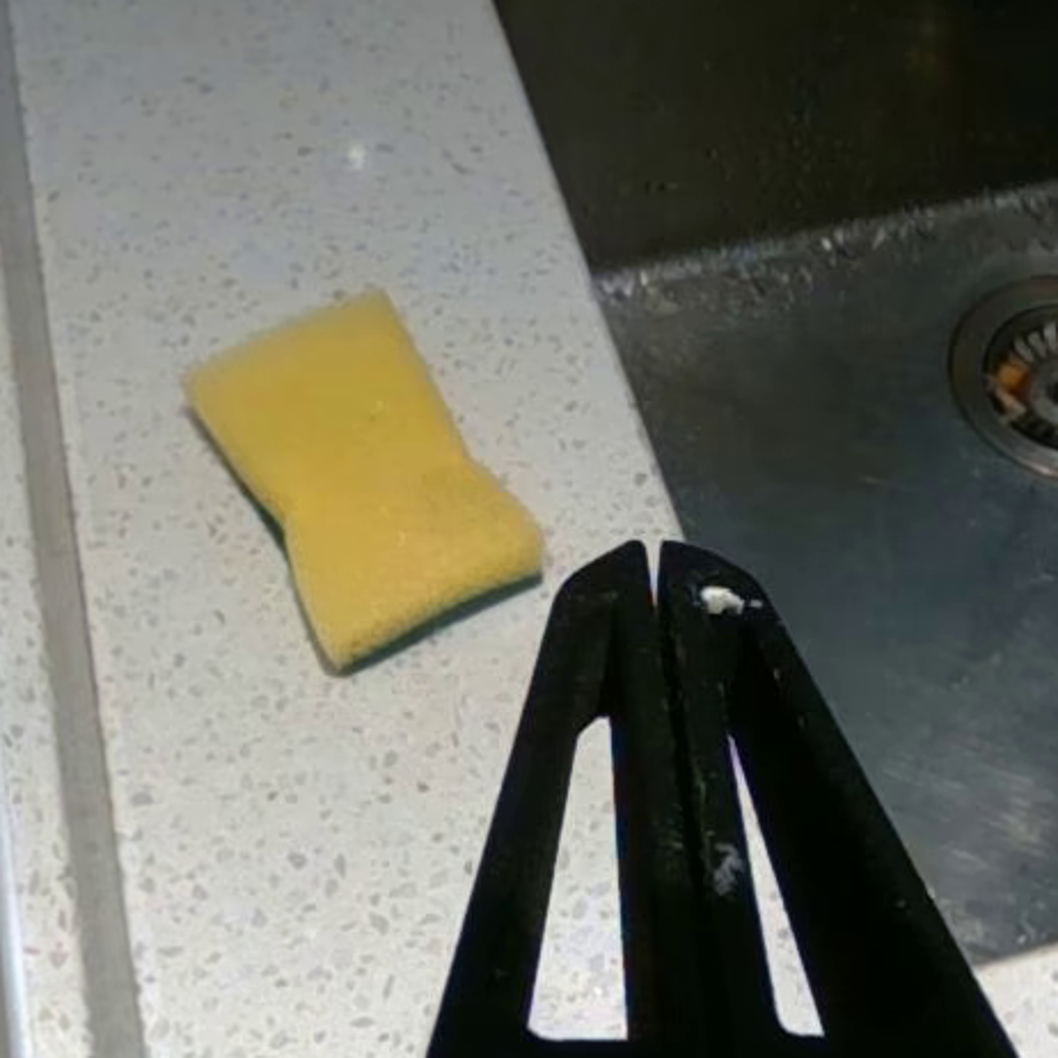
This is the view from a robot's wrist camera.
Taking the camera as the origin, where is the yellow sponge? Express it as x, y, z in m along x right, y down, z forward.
(-0.032, -0.025, 0.353)
